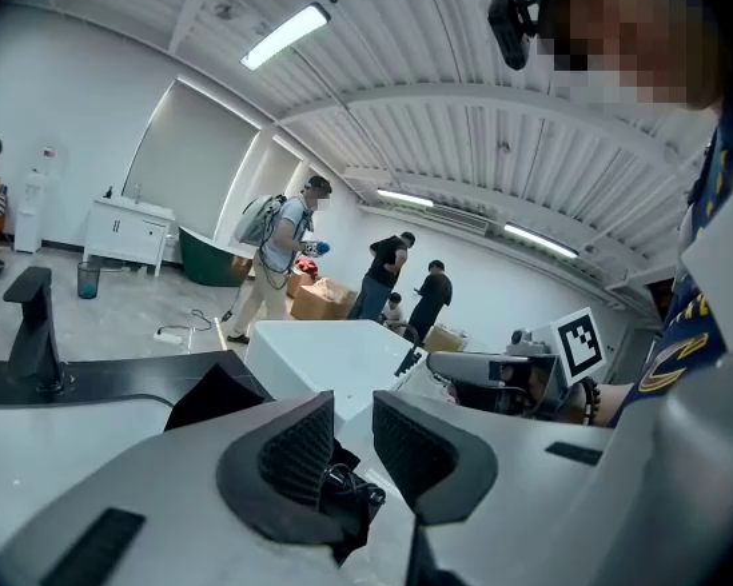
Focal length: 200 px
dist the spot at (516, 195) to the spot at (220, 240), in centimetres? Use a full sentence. In the real scene, the spot at (516, 195) and the spot at (220, 240) are separated by 461 centimetres, point to point.
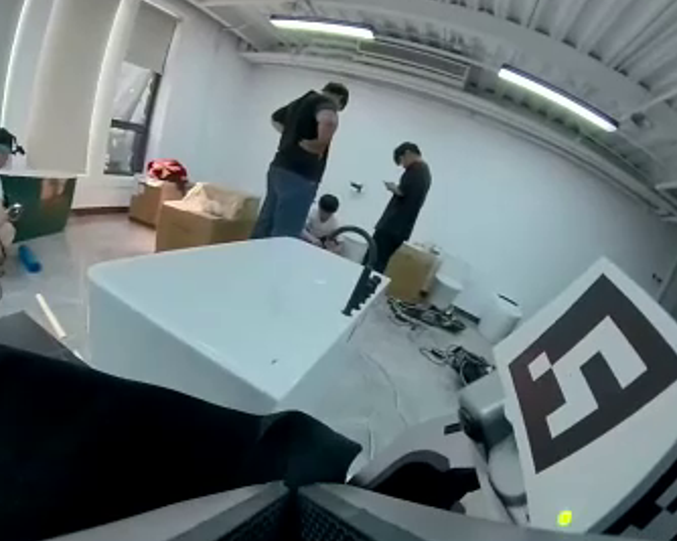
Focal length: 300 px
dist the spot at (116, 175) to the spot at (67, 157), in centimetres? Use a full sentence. In the real scene, the spot at (116, 175) and the spot at (67, 157) are separated by 86 centimetres, point to point.
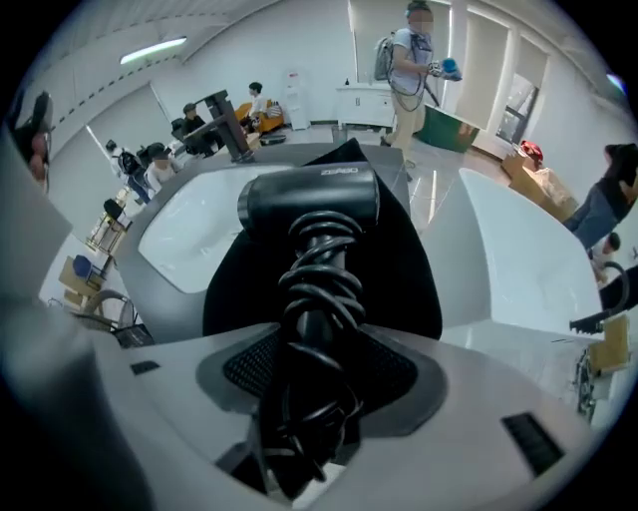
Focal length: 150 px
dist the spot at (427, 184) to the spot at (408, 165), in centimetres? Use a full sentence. In the real scene, the spot at (427, 184) and the spot at (408, 165) are separated by 39 centimetres, point to point.
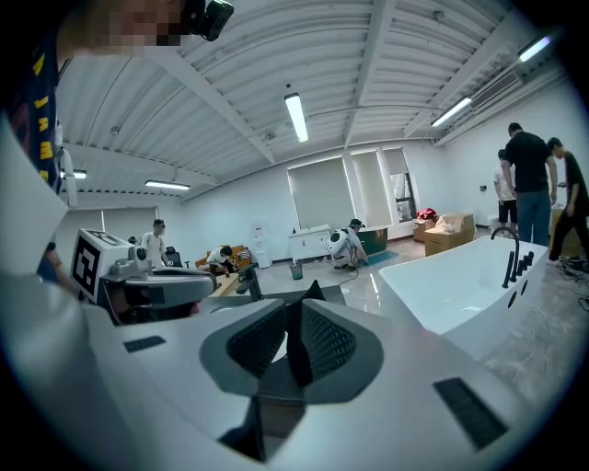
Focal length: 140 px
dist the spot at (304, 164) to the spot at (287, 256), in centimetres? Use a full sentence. In the real scene, the spot at (304, 164) and the spot at (287, 256) are separated by 260 centimetres, point to point.
